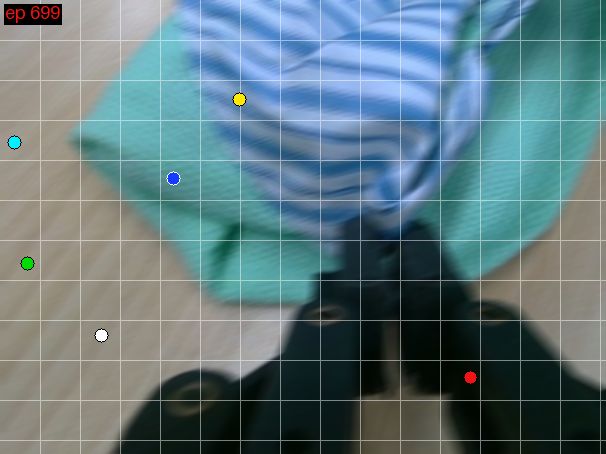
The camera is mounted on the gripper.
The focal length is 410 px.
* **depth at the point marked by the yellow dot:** 9.5 cm
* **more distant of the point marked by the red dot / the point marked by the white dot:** The point marked by the white dot
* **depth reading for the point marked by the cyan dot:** 15.4 cm
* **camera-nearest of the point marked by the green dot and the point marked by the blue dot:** The point marked by the blue dot
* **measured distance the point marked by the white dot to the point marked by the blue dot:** 5.7 cm
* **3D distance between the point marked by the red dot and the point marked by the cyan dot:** 16.7 cm
